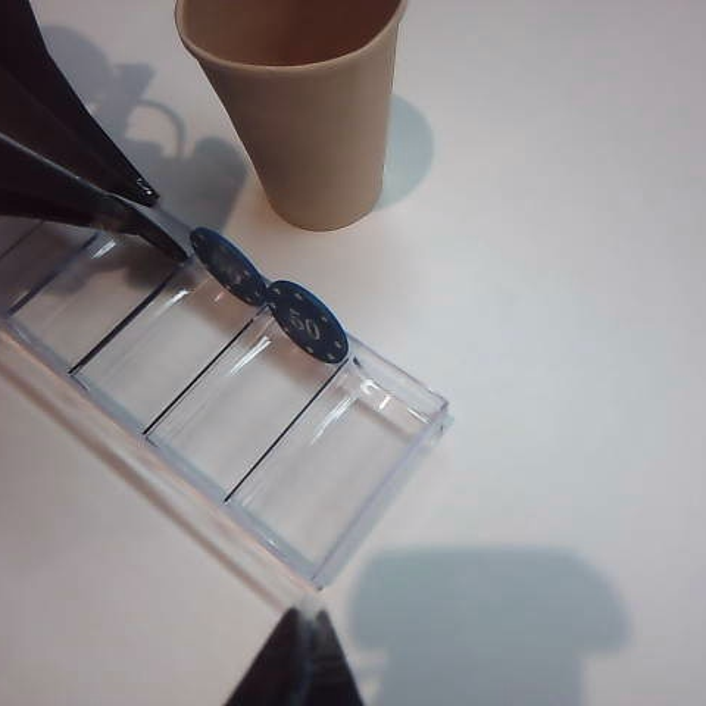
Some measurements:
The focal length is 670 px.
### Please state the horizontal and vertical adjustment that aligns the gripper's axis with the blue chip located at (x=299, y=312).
Left by 1.9 centimetres / down by 3.2 centimetres

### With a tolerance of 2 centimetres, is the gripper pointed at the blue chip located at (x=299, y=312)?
No

